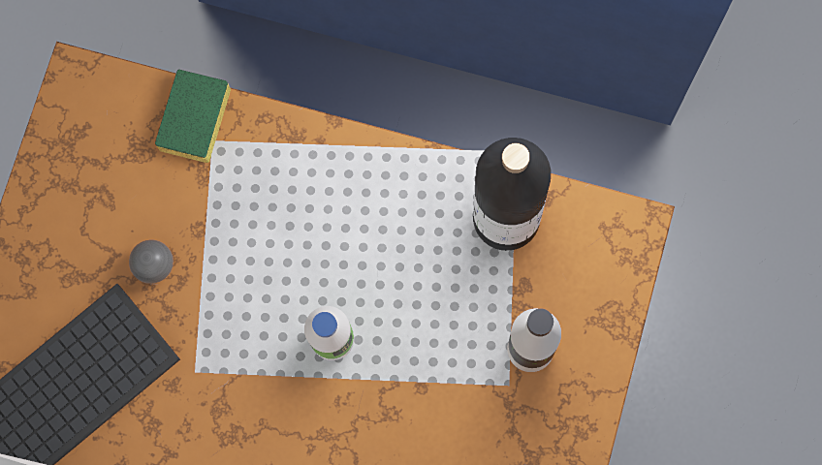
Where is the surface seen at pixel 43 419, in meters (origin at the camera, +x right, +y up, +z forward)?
(-0.469, -0.239, 1.947)

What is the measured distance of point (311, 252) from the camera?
2000 mm

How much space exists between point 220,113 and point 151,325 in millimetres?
293

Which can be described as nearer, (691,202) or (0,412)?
(0,412)

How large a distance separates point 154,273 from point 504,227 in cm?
45.5

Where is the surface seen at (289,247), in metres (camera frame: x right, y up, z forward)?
(-0.159, -0.020, 2.002)

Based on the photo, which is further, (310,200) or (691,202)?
(691,202)

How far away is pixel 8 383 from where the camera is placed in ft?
6.424

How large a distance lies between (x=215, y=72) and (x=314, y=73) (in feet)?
0.585

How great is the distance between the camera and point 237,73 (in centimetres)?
275.1

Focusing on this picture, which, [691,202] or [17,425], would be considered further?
[691,202]

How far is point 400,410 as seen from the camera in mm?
1954

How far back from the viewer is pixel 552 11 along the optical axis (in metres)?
2.333

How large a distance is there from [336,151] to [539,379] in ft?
1.318

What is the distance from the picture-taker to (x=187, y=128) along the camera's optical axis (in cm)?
200.6

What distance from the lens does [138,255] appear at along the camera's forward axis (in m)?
1.951

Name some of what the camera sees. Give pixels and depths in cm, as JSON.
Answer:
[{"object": "ball", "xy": [150, 262], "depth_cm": 194.6}, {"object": "sponge", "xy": [193, 115], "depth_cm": 200.9}]

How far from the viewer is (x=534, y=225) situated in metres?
1.902
